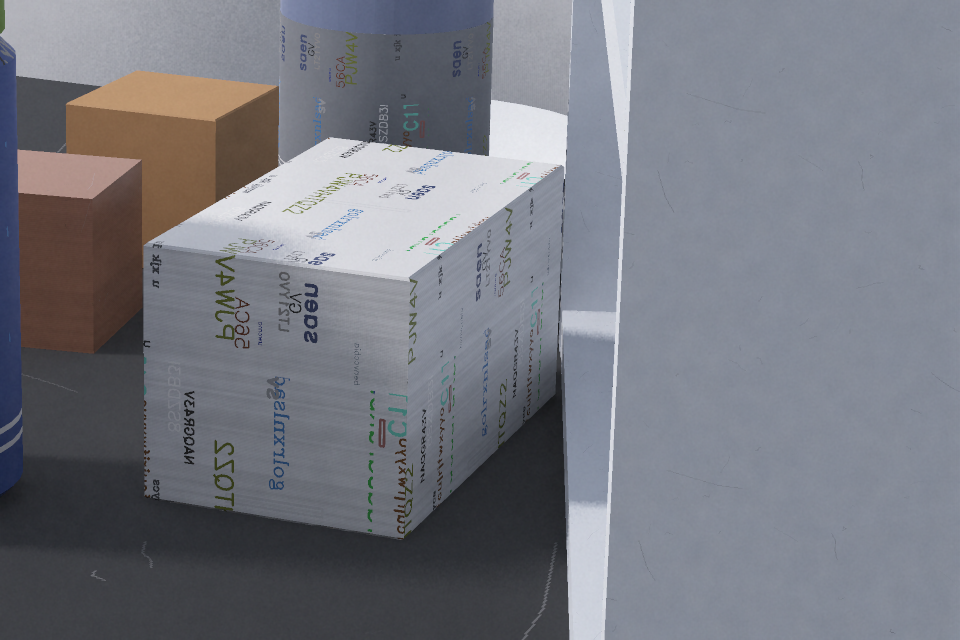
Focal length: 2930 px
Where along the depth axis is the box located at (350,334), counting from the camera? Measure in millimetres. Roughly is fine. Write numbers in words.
Seven hundred fifty-four millimetres.
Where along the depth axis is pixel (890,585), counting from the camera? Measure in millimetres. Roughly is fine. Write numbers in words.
Four hundred eighty-one millimetres.
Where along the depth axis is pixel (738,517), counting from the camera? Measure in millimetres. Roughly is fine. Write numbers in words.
Four hundred seventy-eight millimetres.
